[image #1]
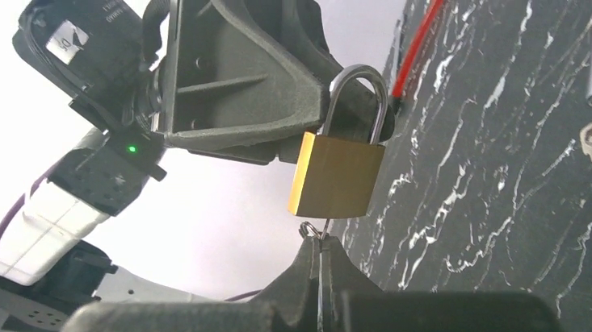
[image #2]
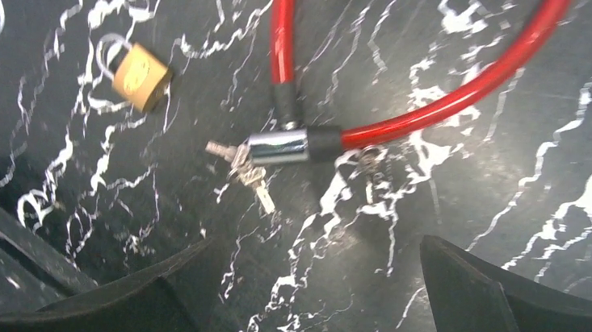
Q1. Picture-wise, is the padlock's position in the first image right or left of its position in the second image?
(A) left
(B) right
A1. (B) right

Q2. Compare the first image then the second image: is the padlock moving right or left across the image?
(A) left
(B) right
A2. (A) left

